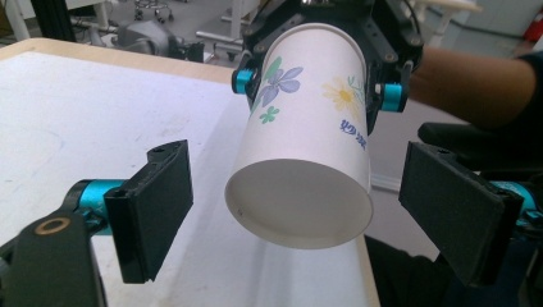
Is it the cup near <306, 137> or the spot at pixel <27, 259> that's farther from the camera?
The cup near <306, 137>.
How far from the camera would you say the spot at pixel <210, 33> is?
Approximately 266.0 centimetres.
Check if the spot at pixel <249, 215> is closer to camera than the spot at pixel <124, 55>. (yes/no)
Yes.
Depth comparison between the spot at pixel <226, 35> and the spot at pixel <448, 42>: which is farther?
The spot at pixel <448, 42>.
Give me the depth of the spot at pixel <205, 227>.
Approximately 23.8 centimetres.
